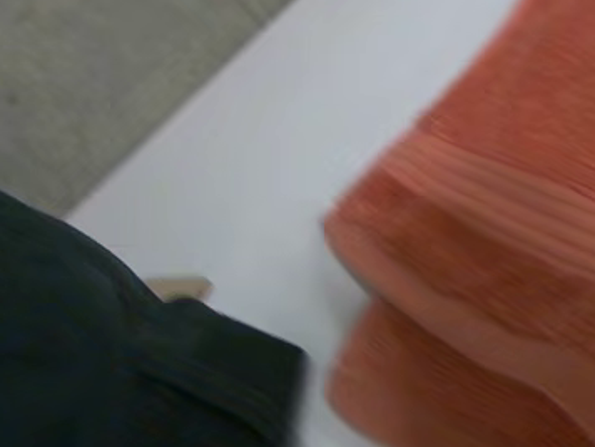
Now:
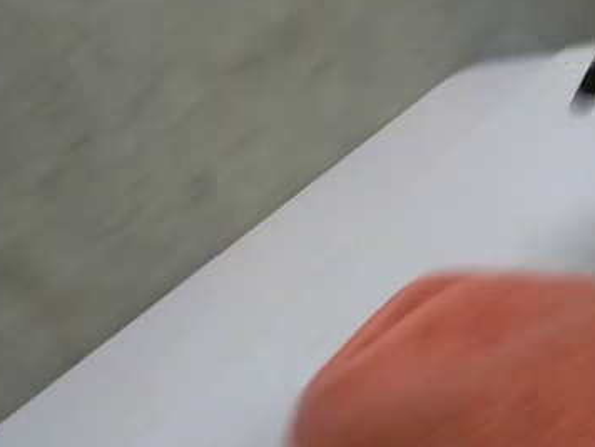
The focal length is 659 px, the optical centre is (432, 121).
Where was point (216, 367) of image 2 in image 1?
out of view
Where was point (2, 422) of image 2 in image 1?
[251, 43]
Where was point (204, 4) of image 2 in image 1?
out of view
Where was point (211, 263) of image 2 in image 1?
out of view
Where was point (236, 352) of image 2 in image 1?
out of view
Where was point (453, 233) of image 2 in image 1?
out of view
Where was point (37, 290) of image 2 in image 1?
out of view
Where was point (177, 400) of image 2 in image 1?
out of view
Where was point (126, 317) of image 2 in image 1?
out of view
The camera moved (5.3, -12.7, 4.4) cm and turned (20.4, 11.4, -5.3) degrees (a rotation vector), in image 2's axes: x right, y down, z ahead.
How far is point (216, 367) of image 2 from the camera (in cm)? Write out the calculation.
Match in image 1: out of view, so can't triangulate
Depth by eye ≈ 48.2 cm
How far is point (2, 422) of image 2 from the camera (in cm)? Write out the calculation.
Match in image 1: (251, 43)
Lens distortion: too large to triangulate
Depth by eye ≈ 53.5 cm
